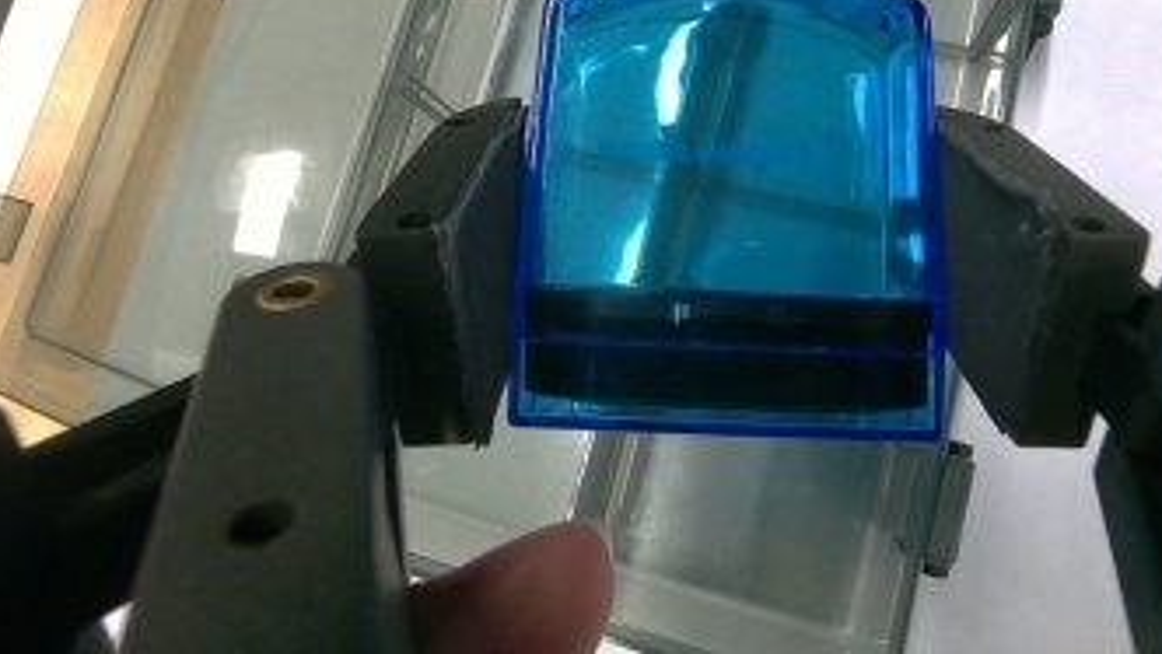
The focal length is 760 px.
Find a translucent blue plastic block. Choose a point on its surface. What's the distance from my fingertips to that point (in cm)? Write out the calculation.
Where the fingertips would meet: at (702, 201), depth ≈ 10.8 cm
Translucent blue plastic block: at (733, 302), depth ≈ 9.2 cm
Forward = object depth - fingertip depth = 9.2 - 10.8 = -1.6 cm
Right of the fingertips ≈ 0.3 cm
Down from the fingertips ≈ 1.3 cm
Straight-line distance = sqrt(forward^2 + right^2 + down^2) = sqrt((-1.6)^2 + 0.3^2 + 1.3^2) = 2.1 cm
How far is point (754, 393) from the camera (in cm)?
9.3
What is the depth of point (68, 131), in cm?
23.4
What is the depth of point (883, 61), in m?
0.095
